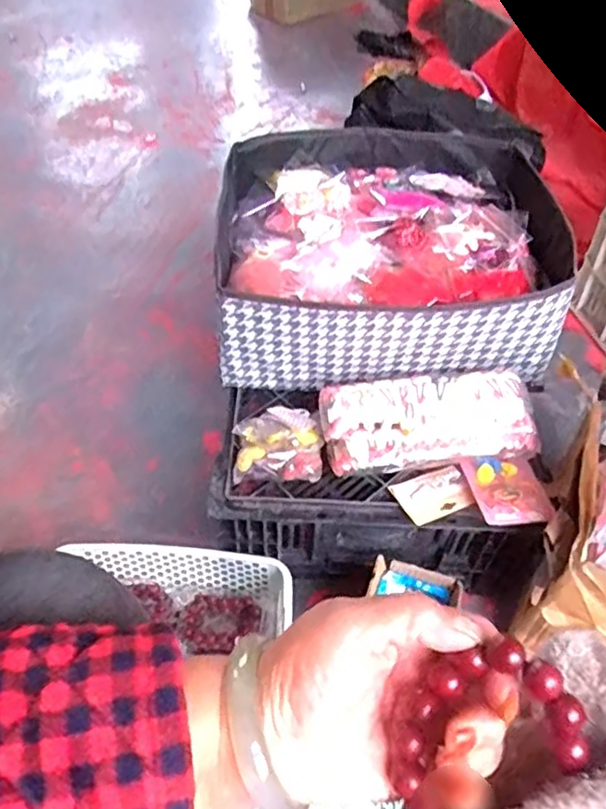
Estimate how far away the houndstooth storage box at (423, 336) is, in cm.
83.5
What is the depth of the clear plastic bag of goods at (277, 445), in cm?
72.8
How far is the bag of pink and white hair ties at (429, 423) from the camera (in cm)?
72.0
